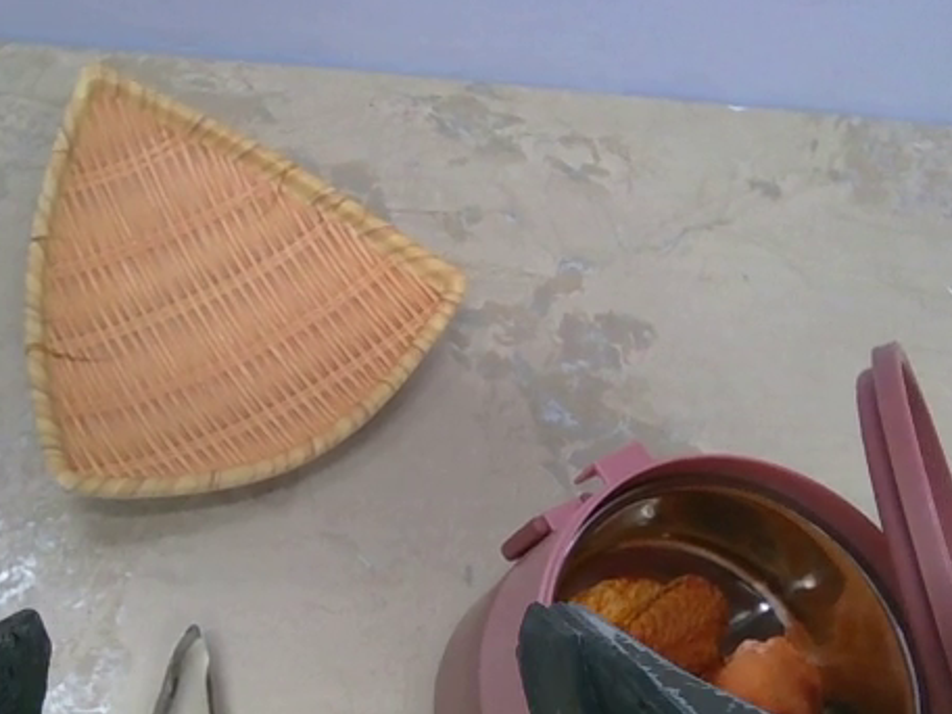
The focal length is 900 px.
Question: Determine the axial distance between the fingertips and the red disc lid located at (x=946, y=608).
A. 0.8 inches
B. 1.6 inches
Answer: B

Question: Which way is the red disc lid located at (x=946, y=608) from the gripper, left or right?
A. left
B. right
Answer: B

